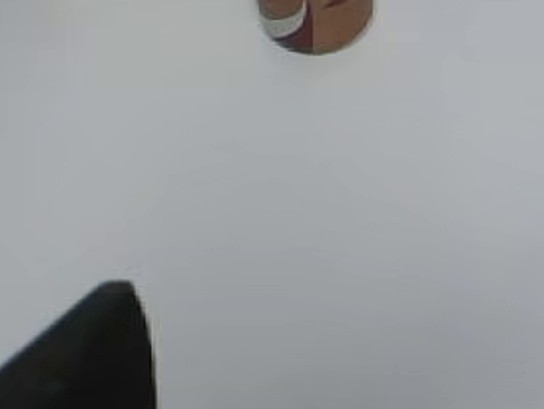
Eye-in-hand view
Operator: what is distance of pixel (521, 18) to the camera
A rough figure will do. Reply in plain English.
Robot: The camera is 45 cm from pixel (521, 18).
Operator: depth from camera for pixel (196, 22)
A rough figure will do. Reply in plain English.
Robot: 48 cm.
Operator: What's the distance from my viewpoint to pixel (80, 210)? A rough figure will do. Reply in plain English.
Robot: Around 42 cm.
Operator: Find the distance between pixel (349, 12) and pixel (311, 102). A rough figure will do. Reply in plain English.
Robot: Just about 4 cm.
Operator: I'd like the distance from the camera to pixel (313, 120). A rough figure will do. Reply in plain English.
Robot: 43 cm or so.
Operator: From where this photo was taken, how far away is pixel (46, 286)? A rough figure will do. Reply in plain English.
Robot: About 41 cm.
